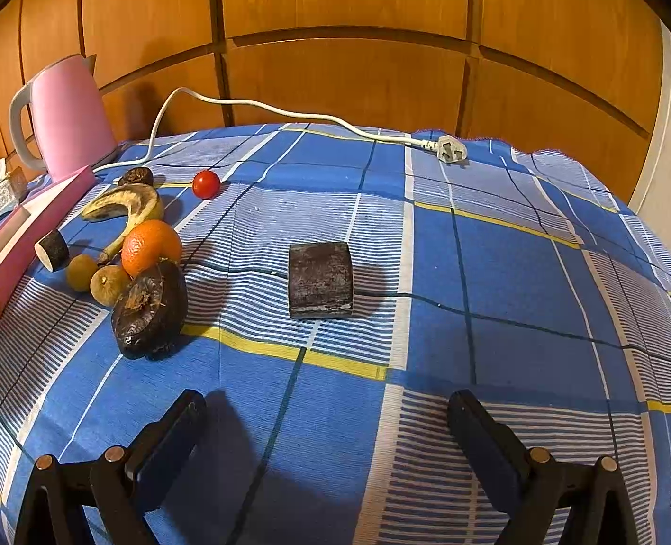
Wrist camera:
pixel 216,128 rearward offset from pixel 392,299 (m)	0.304
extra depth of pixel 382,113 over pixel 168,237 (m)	0.247
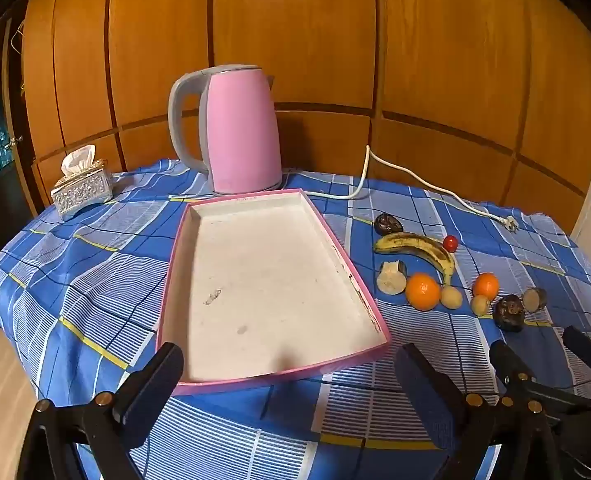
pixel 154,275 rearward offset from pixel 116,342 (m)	0.089
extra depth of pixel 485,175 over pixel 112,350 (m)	0.306
